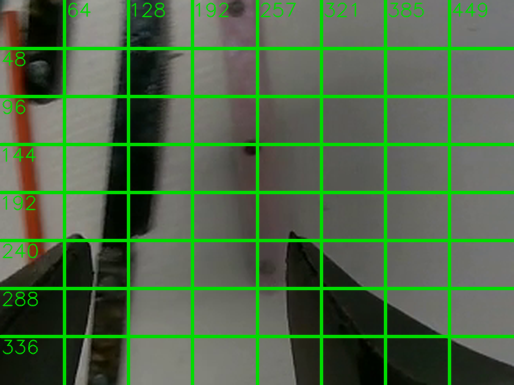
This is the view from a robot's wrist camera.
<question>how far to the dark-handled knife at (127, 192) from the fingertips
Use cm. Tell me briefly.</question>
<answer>The gap from the gripper tips to the dark-handled knife at (127, 192) is around 7.5 centimeters.</answer>
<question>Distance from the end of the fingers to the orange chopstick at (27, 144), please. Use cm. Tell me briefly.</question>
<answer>The orange chopstick at (27, 144) sits 9.3 centimeters from the gripper's fingertips.</answer>
